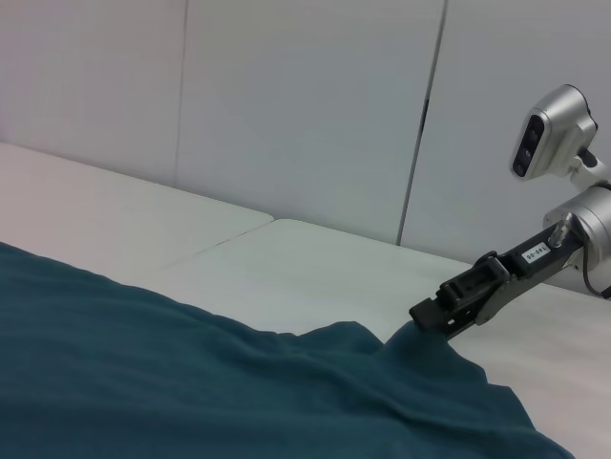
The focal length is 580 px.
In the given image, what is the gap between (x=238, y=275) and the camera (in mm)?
632

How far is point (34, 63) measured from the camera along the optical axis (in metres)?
1.008

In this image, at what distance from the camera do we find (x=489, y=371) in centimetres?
50.6

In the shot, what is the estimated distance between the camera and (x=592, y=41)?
68.5 centimetres

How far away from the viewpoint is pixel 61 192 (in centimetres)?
83.1

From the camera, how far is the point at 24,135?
1.053 meters

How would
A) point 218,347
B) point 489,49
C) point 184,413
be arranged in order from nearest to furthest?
point 184,413 → point 218,347 → point 489,49

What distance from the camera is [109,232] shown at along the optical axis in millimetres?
703

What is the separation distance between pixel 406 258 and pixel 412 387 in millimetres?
350

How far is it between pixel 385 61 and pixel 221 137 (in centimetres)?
27.9

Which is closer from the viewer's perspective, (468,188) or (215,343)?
(215,343)

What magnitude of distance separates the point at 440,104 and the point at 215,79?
0.341 m

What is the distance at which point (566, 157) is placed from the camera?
545 millimetres

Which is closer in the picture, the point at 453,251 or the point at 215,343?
the point at 215,343

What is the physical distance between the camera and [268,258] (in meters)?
0.700

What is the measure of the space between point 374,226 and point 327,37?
27.1 cm

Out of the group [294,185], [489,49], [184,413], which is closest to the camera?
[184,413]

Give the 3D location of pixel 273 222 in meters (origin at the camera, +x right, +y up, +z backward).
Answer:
(-0.038, 0.016, -0.852)

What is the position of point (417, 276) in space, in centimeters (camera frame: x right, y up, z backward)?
(14.5, -5.3, -71.3)

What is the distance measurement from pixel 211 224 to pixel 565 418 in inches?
19.70

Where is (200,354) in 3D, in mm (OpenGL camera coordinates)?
(-76, -94, -452)

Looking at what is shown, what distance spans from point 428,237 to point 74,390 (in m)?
0.549

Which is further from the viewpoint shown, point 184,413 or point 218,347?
point 218,347
